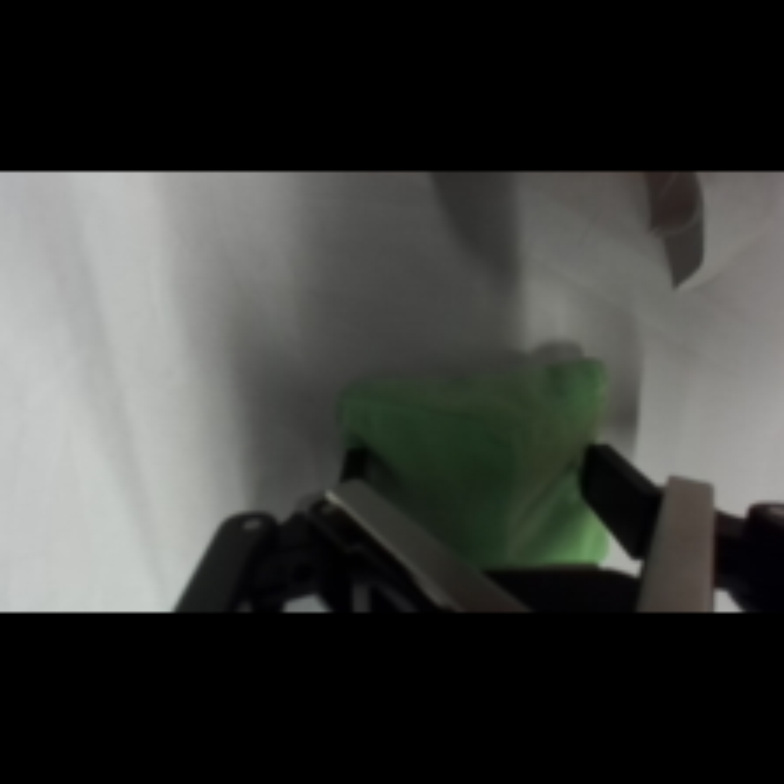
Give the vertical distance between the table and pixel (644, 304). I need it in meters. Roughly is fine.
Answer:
~0.00 meters
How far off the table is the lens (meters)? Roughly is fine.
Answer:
~0.15 meters
